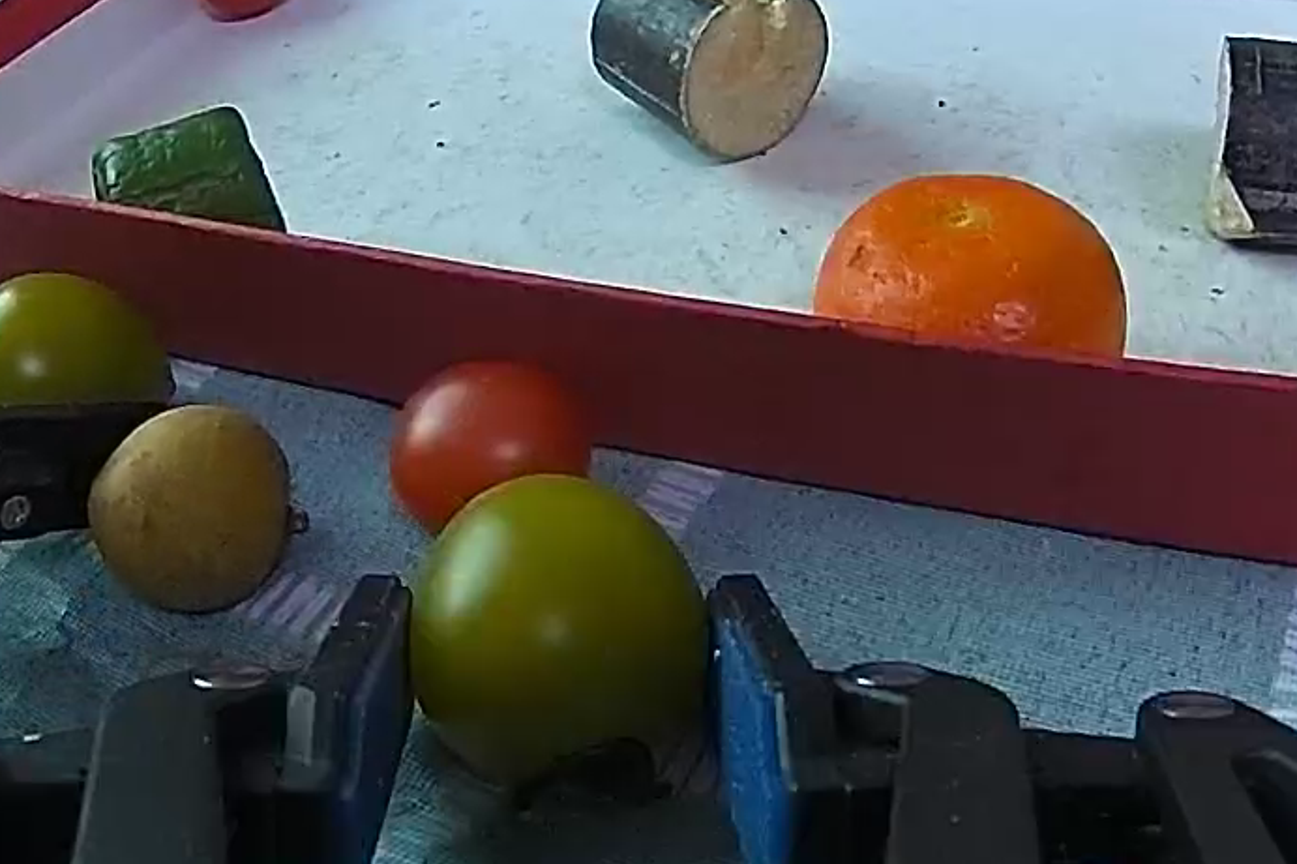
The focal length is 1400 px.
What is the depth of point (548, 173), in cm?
27.9
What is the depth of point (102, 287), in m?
0.217
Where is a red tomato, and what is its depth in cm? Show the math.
Pixel: (482, 428)
Opposite edges: (391, 469), (575, 398)
Size in the image = sqrt((575 - 391)^2 + (469 - 398)^2) = 197 px
True size: about 2.8 cm
Distance from the camera = focal length * true size / size in the image = 1400 * 2.8 / 197 = 19.9 cm
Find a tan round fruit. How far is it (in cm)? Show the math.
Pixel: (192, 503)
Opposite edges: (189, 405), (189, 611)
Size in the image = 611 - 405 = 206 px
True size: about 2.9 cm
Distance from the camera = focal length * true size / size in the image = 1400 * 2.9 / 206 = 19.7 cm
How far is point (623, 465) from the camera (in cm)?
20.8
